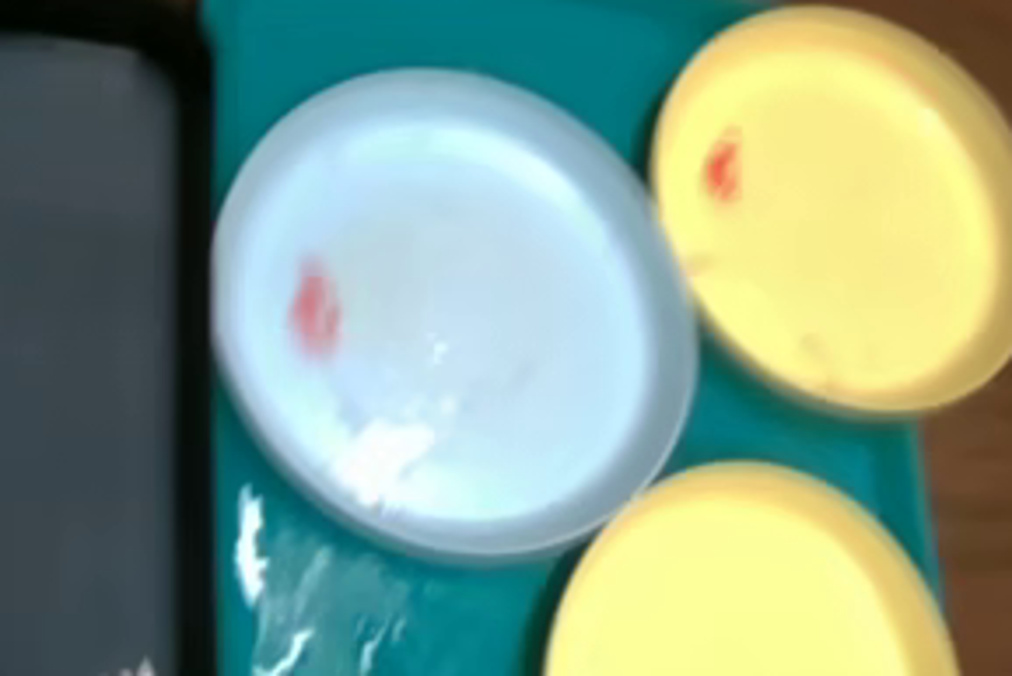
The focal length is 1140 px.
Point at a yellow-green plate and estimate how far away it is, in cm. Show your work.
Location: (845, 180)
Endpoints: (756, 18), (947, 400)
Apparent size = √((947 − 756)² + (400 − 18)²) = 427 px
Real size ≈ 18.4 cm
Distance from the camera = focal length × real size / apparent size = 1140 × 18.4 / 427 = 49.1 cm
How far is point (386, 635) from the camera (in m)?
0.391
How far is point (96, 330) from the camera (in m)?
0.377
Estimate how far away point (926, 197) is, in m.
0.520
